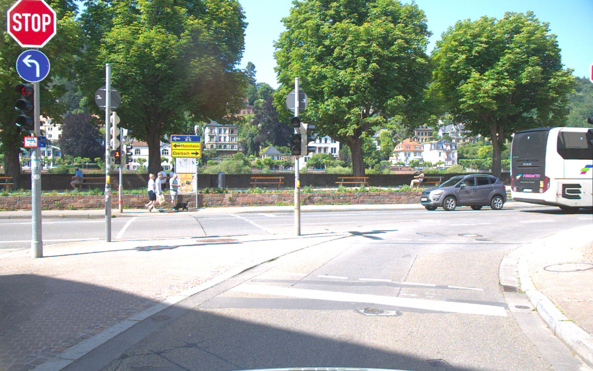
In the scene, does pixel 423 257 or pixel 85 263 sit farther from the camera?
pixel 423 257

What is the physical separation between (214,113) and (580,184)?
18.8 m

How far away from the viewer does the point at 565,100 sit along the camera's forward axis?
35.8 m

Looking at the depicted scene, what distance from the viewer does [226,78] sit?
29706mm

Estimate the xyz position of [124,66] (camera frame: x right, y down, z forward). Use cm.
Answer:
(-914, -570, 2576)

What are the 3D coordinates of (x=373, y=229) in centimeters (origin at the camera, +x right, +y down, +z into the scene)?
(225, 141, 1561)

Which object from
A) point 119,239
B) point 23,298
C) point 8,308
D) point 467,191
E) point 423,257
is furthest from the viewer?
point 467,191

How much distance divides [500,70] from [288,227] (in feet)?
85.9

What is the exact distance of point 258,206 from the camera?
87.4 ft

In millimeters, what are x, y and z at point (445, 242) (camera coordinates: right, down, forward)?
(3753, 1481, 13022)

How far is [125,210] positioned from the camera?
78.9ft

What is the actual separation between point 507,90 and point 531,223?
2115 cm

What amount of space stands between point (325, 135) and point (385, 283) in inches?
1045

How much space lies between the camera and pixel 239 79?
29621 millimetres

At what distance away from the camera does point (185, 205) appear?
78.7 feet

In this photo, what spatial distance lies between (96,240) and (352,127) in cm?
2082

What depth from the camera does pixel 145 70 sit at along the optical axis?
27154mm

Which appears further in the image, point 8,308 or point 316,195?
point 316,195

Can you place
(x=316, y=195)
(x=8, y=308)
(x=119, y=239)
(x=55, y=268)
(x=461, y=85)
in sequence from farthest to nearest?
(x=461, y=85) → (x=316, y=195) → (x=119, y=239) → (x=55, y=268) → (x=8, y=308)

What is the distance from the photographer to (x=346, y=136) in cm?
3423

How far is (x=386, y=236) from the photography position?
45.3 ft

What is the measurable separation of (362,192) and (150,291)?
22.3 meters
